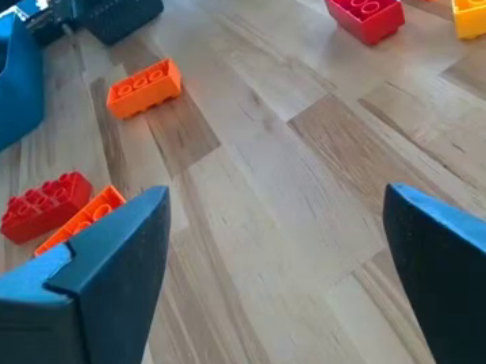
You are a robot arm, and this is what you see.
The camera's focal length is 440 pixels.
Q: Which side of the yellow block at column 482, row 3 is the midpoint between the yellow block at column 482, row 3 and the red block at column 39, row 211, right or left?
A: left
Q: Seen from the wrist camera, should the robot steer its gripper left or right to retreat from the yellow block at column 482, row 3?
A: left
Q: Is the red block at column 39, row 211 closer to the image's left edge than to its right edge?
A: yes
